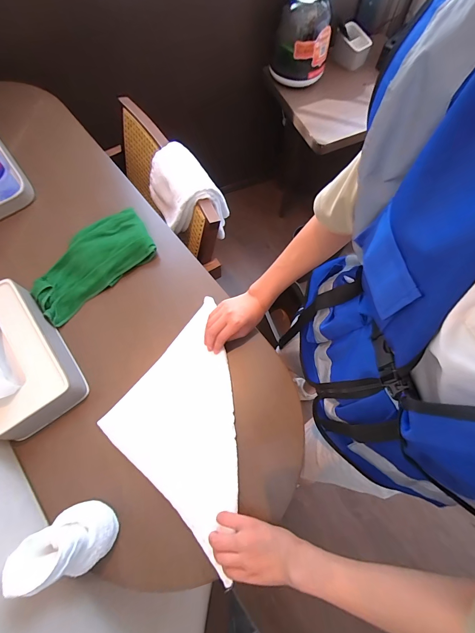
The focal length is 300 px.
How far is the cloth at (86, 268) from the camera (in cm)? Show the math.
Opposite edges: (37, 305), (144, 224)
True size ≈ 27.2 cm
Apparent size = √((144 − 37)² + (305 − 224)²) = 134 px
Depth = focal length × true size ÷ apparent size = 300 × 27.2 ÷ 134 = 60.9 cm
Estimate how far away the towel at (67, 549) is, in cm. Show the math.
Opposite edges: (2, 594), (115, 512)
True size ≈ 17.7 cm
Apparent size = √((115 − 2)² + (594 − 512)²) = 140 px
Depth = focal length × true size ÷ apparent size = 300 × 17.7 ÷ 140 = 37.9 cm
